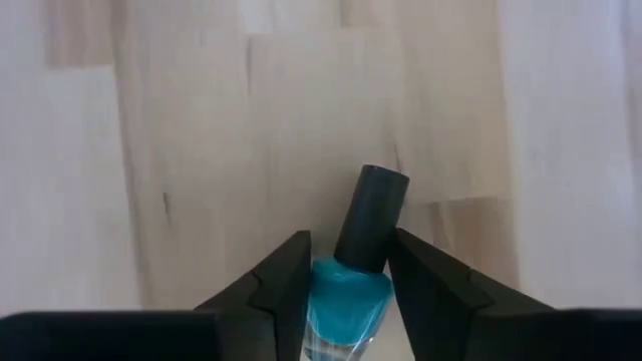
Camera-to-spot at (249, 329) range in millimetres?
Estimated at 44 millimetres.

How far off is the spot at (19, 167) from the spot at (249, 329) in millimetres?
My estimate is 111 millimetres.

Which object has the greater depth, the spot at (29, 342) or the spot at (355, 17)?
The spot at (355, 17) sits farther back.

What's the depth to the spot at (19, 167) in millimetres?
About 105 millimetres.

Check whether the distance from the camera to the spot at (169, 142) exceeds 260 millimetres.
No

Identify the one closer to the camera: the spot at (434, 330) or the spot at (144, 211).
The nearer one is the spot at (434, 330).

